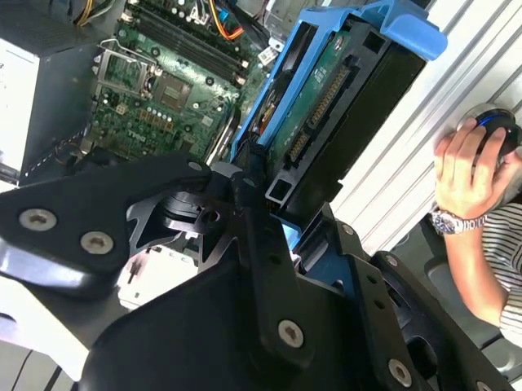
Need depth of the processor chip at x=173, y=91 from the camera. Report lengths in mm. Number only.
428
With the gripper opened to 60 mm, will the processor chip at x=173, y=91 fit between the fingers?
yes
